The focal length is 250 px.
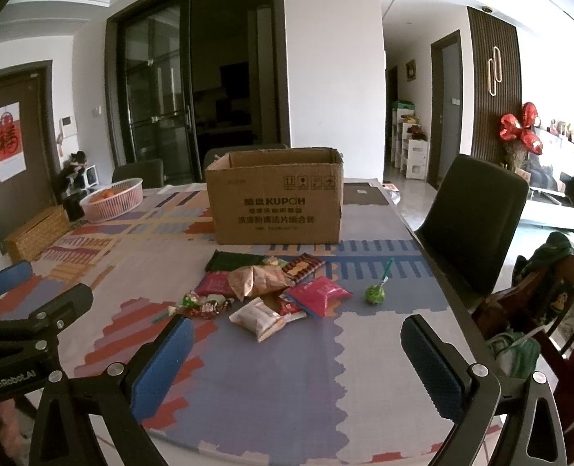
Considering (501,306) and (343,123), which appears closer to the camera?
(501,306)

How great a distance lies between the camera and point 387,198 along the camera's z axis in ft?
2.130

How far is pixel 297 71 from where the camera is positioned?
1.312m

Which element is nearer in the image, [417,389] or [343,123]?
[417,389]

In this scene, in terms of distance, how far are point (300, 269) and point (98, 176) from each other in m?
2.435

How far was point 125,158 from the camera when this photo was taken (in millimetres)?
1867

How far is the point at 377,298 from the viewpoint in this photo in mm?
299

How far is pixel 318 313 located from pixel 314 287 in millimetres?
34

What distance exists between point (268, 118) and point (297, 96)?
0.305 meters

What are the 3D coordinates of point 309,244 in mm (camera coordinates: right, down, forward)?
(40, 20, 456)

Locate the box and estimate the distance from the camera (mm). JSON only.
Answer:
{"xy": [274, 201], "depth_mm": 417}

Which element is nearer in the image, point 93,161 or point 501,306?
point 501,306

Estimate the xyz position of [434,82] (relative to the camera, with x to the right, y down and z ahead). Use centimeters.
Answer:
(203.7, -213.9, 261.0)

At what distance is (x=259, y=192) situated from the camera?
0.412m

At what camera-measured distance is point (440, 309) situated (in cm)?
28.1

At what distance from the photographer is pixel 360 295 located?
0.328 meters

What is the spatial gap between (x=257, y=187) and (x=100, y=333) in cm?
34.3

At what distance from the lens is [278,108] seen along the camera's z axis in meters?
1.548
